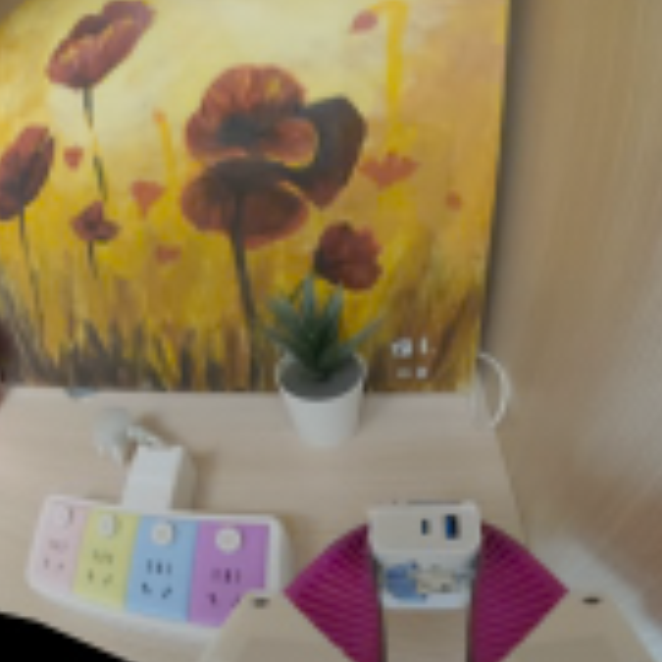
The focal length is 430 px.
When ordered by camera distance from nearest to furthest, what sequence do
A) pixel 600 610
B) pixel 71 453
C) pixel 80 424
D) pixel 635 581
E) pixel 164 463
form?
1. pixel 600 610
2. pixel 635 581
3. pixel 164 463
4. pixel 71 453
5. pixel 80 424

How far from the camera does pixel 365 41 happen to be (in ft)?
0.71

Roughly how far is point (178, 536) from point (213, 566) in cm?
2.8

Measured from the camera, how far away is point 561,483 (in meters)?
0.18

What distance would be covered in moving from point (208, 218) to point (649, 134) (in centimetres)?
25.7

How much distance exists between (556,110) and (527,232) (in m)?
0.08

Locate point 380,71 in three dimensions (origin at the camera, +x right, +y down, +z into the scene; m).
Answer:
(0.022, -0.159, 0.226)

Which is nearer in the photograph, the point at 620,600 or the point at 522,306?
the point at 620,600

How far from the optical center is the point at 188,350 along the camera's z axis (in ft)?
1.07

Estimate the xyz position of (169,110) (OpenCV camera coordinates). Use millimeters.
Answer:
(-116, -147, 245)

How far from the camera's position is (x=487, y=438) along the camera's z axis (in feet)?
0.97

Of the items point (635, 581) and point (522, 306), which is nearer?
point (635, 581)

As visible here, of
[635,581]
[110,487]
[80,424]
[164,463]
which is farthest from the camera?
[80,424]

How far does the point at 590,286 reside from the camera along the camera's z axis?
162 millimetres

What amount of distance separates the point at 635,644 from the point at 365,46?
297 mm

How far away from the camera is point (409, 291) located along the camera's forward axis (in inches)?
11.50

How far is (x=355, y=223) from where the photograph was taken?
273 mm

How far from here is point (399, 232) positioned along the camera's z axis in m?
0.27

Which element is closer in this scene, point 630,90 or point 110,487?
point 630,90

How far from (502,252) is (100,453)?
35.1 centimetres

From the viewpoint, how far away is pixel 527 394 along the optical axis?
24.0 centimetres

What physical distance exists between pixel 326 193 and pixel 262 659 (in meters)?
0.25

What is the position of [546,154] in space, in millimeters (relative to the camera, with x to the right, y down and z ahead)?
(112, -100, 199)
